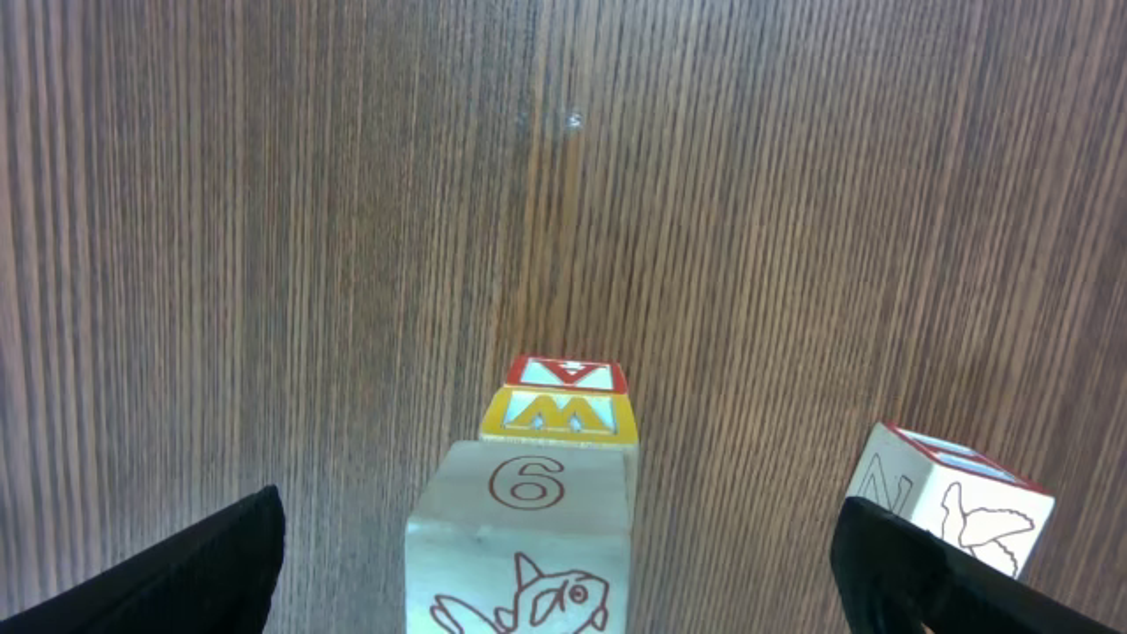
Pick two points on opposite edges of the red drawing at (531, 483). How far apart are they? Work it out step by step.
True size ~ 1.1 cm
Endpoints: (490, 483), (560, 483)
Size in the image = 560 - 490 = 70 px
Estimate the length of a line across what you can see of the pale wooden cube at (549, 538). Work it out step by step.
True size ~ 3.0 cm
Endpoints: (405, 538), (629, 538)
Size in the image = 629 - 405 = 224 px
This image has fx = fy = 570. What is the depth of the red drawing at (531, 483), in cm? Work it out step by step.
Distance from the camera = focal length * true size / size in the image = 570 * 1.1 / 70 = 9.0 cm
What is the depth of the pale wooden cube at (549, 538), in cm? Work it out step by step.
Distance from the camera = focal length * true size / size in the image = 570 * 3.0 / 224 = 7.6 cm
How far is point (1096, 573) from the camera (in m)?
0.167
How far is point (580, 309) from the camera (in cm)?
16.1
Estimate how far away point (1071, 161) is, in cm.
14.7
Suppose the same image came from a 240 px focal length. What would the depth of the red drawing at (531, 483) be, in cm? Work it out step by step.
Distance from the camera = focal length * true size / size in the image = 240 * 1.1 / 70 = 3.8 cm
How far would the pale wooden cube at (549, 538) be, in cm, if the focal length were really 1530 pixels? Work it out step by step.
Distance from the camera = focal length * true size / size in the image = 1530 * 3.0 / 224 = 20.5 cm
